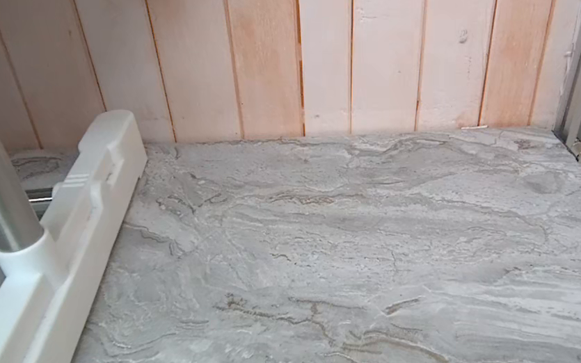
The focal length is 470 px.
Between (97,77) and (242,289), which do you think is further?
(97,77)

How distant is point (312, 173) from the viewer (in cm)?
40.2

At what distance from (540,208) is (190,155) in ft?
1.005

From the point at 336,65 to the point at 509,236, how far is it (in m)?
0.226

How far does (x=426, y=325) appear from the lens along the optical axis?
256 millimetres

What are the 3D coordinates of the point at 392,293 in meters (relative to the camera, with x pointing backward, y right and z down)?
(-0.279, 0.064, 0.065)

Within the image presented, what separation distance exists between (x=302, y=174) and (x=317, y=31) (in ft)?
0.432

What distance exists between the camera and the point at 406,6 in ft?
1.415

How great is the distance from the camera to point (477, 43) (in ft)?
1.440

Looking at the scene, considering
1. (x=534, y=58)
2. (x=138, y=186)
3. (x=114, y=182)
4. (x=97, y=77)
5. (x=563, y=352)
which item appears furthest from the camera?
(x=97, y=77)

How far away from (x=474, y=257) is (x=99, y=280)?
0.246 meters

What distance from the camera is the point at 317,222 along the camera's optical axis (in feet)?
1.129

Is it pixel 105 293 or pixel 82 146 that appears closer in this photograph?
pixel 105 293

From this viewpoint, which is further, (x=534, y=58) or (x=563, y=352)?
(x=534, y=58)

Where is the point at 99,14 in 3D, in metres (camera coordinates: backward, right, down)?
(-0.458, -0.168, -0.137)

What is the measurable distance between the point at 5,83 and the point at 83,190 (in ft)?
0.766

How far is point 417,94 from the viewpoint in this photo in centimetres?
46.3

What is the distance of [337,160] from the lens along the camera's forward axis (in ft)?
1.367

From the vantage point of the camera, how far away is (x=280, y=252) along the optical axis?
0.322 metres

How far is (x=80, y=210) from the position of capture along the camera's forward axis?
311mm

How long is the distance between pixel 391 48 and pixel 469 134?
10.9 centimetres

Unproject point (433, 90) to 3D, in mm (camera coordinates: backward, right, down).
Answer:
(-460, 143, -83)

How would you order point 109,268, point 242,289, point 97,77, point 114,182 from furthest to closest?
point 97,77 → point 114,182 → point 109,268 → point 242,289
